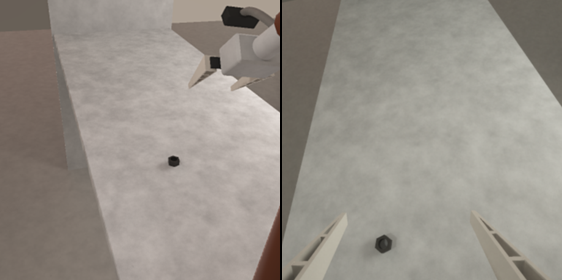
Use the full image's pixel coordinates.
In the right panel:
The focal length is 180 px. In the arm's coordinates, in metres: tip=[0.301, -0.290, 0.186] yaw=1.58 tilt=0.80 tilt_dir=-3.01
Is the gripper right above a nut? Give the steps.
Nut: pixel (378, 244)
Spot straight below the gripper: (423, 238)
Error right in the picture: about -0.078 m
Error up in the picture: about -0.006 m
Picture right, in the arm's axes = (cos(yaw), sin(yaw)) = (cos(1.58), sin(1.58)) = (-0.009, 1.000)
Picture up, in the arm's axes = (-sin(yaw), cos(yaw)) = (-1.000, -0.009)
Move = error right * picture right + error up * picture up = -0.078 * (-0.009, 1.000) + (-0.006) * (-1.000, -0.009) = (0.007, -0.078) m
Target = tip + move = (0.301, -0.290) + (0.007, -0.078) = (0.308, -0.368) m
Distance to move = sqrt(0.007^2 + (-0.078)^2) = 0.078 m
Lined up (within 0.02 m)? 0.078 >= 0.02, so no
